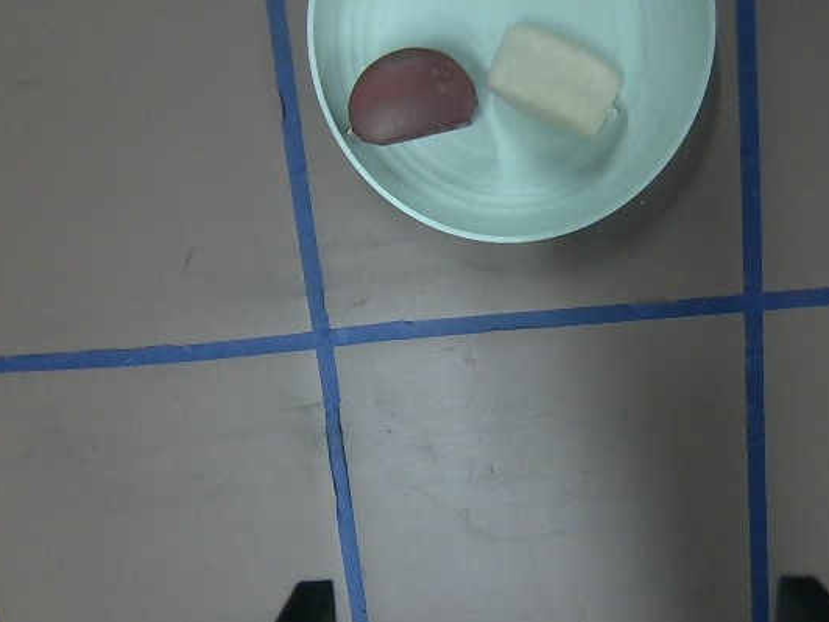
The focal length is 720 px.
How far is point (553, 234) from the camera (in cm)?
36.8
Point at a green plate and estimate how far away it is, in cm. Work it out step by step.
Location: (507, 178)
Endpoints: (320, 101), (700, 101)
Span in the image = 700 - 320 = 380 px
True span ≈ 18.9 cm
Distance from the camera = focal length × true span / span in the image = 720 × 18.9 / 380 = 35.8 cm
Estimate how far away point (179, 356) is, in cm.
41.7
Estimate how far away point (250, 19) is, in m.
0.379
